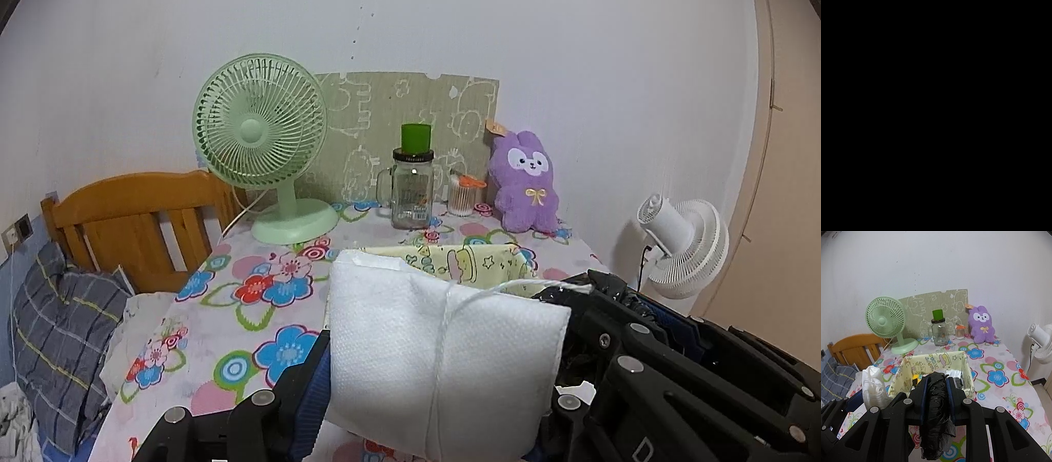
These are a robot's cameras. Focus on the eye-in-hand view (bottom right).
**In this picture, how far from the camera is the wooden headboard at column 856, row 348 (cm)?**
79.3 centimeters

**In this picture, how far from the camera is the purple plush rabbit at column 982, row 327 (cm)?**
52.2 centimeters

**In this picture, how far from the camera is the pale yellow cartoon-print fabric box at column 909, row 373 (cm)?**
34.4 centimeters

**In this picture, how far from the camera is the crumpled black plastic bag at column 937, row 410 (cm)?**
8.1 centimeters

